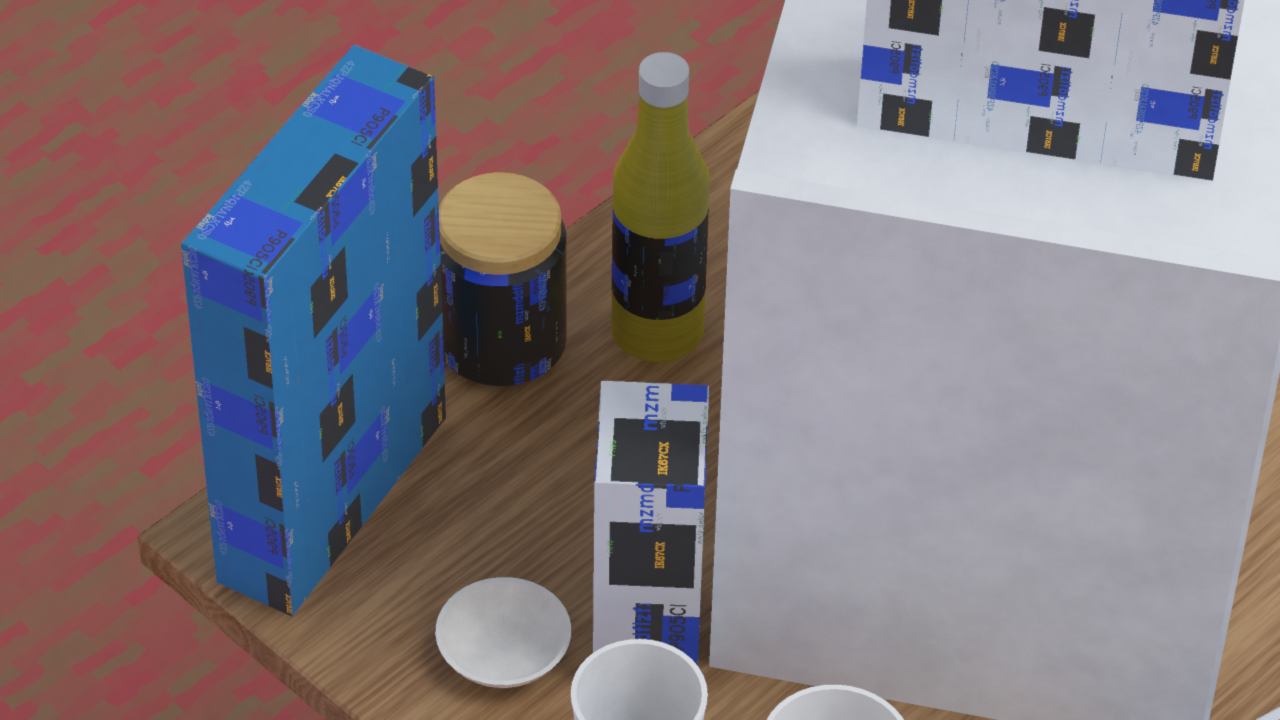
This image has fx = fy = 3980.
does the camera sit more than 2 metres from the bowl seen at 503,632 yes
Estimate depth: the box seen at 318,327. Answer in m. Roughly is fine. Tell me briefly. About 2.3 metres.
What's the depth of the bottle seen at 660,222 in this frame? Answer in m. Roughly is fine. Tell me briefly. Close to 2.4 metres.
